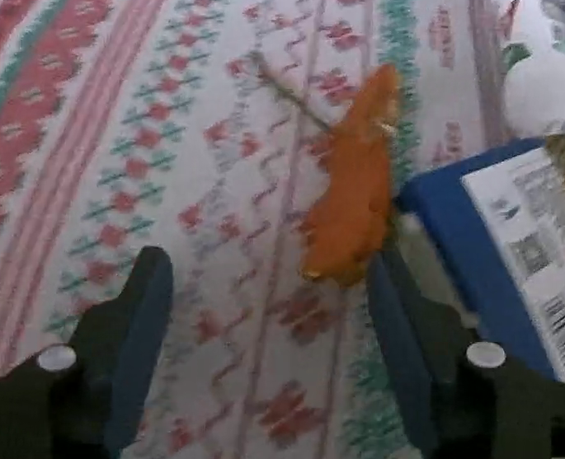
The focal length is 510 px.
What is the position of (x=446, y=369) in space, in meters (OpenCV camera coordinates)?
(0.026, 0.023, 0.076)

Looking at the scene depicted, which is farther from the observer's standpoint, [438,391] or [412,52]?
[412,52]

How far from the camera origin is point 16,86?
0.140 meters

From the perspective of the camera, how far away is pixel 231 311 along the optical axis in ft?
0.435

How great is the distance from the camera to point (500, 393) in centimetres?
6.9

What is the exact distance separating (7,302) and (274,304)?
7.0cm

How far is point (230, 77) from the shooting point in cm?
16.4

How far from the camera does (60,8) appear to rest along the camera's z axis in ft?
0.511

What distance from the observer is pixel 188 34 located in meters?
0.166

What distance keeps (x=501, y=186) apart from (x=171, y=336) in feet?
0.334

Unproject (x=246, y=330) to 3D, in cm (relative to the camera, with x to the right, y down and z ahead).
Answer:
(-0.9, 2.7, 13.2)

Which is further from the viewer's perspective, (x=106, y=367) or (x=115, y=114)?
(x=115, y=114)

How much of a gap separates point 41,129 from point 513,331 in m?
0.145

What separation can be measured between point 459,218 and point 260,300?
58mm

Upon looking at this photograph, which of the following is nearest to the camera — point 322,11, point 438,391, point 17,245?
point 438,391

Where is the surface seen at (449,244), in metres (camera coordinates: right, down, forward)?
(0.045, 0.005, 0.133)

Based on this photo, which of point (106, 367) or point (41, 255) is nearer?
point (106, 367)

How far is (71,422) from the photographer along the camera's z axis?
0.069 meters

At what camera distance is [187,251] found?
0.136 m

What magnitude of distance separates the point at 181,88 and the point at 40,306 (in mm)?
81

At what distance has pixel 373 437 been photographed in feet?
0.420

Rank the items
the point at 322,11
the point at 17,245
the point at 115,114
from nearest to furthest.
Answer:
1. the point at 17,245
2. the point at 115,114
3. the point at 322,11

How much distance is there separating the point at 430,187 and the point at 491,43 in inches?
4.80
